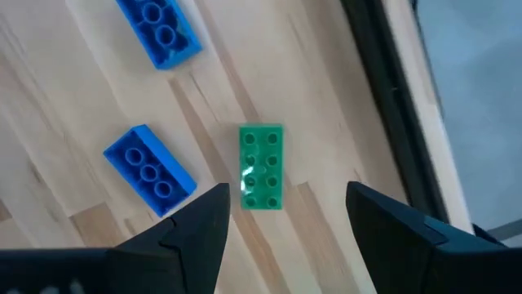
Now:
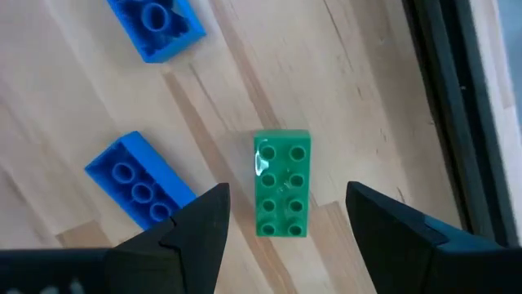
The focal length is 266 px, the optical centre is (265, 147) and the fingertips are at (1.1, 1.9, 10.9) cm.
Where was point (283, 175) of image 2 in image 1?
[261, 156]
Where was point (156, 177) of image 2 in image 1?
[160, 160]
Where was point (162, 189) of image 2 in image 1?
[165, 169]
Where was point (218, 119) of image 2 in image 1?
[211, 114]
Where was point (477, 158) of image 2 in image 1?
[409, 142]
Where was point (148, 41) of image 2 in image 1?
[159, 53]
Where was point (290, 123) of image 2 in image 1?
[267, 117]
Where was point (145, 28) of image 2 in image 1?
[157, 43]
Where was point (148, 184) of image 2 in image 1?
[154, 166]
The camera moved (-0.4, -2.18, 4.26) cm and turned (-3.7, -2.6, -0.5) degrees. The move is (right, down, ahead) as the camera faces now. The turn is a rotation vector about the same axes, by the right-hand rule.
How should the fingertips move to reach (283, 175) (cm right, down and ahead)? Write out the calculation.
In image 1: (261, 156)
Lens distortion: small
With the camera's turn undone = (261, 156) rotated by (3.7, 2.6, 0.5) degrees = (273, 139)
Shift in y = 139 - 175 = -36 px
Pixels from centre = 139 - 147 = -8 px
Depth = (focal length * move down - pixels from centre * move ahead) / shift = (266 * (-2.18) - (-8) * 4.26) / (-36) = (-579.88 - (-34.08)) / (-36) = -545.8 / (-36) = 15.2 cm
Right of the camera = (x - centre x) * depth / focal length = (283 - 265) * 15.2 / 266 = 1.0 cm
Down from the camera = (y - centre y) * depth / focal length = (175 - 147) * 15.2 / 266 = 1.6 cm
Offset = (right, down, depth) - fingertips = (1.0, 1.6, 15.2) - (1.1, 1.9, 10.9) = (-0.1, -0.3, 4.3) cm
Between the fingers? no
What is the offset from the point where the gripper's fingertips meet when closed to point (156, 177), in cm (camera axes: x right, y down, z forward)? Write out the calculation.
In image 1: (160, 160)
Lens distortion: small
With the camera's turn undone = (160, 160) rotated by (3.7, 2.6, 0.5) degrees = (174, 142)
Shift in y = 142 - 177 = -35 px
Pixels from centre = 142 - 147 = -5 px
Depth = (focal length * move down - pixels from centre * move ahead) / shift = (266 * (-2.18) - (-5) * 4.26) / (-35) = (-579.88 - (-21.3)) / (-35) = -558.58 / (-35) = 16.0 cm
Right of the camera = (x - centre x) * depth / focal length = (156 - 265) * 16.0 / 266 = -6.6 cm
Down from the camera = (y - centre y) * depth / focal length = (177 - 147) * 16.0 / 266 = 1.8 cm
Offset = (right, down, depth) - fingertips = (-6.6, 1.8, 16.0) - (1.1, 1.9, 10.9) = (-7.7, -0.1, 5.1) cm
Between the fingers? no
